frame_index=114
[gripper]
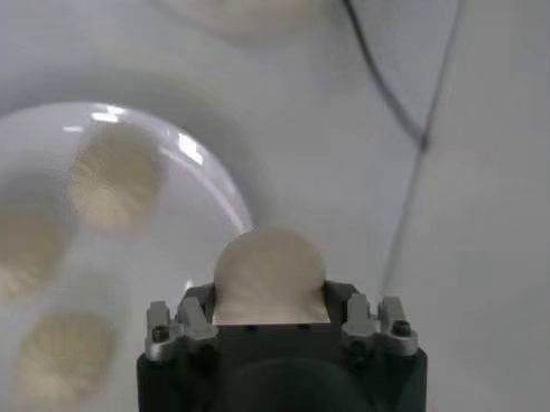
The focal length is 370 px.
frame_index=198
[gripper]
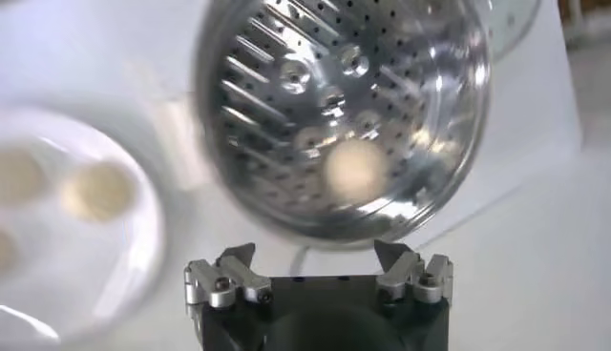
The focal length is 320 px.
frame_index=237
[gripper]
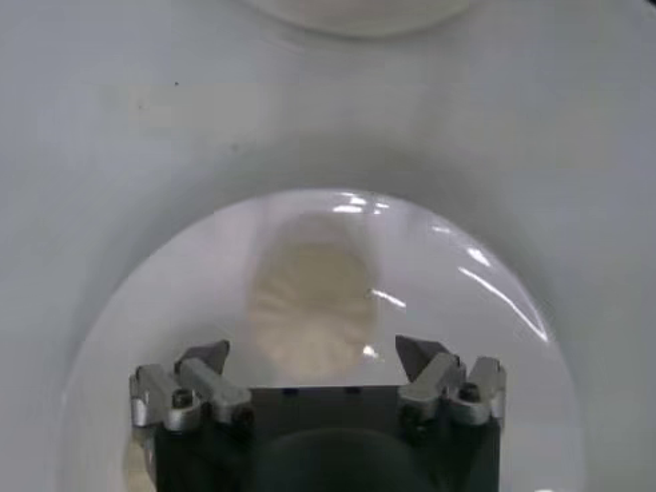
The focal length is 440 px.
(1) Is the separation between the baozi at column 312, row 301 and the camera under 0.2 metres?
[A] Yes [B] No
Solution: [B]
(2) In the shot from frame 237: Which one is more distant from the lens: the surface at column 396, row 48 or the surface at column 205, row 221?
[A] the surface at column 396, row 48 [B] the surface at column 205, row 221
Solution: [A]
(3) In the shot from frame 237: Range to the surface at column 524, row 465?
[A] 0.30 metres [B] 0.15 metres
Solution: [A]
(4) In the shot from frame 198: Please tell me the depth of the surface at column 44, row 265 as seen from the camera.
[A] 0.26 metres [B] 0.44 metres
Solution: [B]
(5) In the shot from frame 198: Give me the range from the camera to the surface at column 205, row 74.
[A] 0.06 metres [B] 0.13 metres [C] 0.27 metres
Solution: [C]
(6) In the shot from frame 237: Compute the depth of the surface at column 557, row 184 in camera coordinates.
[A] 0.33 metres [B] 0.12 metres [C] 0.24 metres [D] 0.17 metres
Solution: [A]
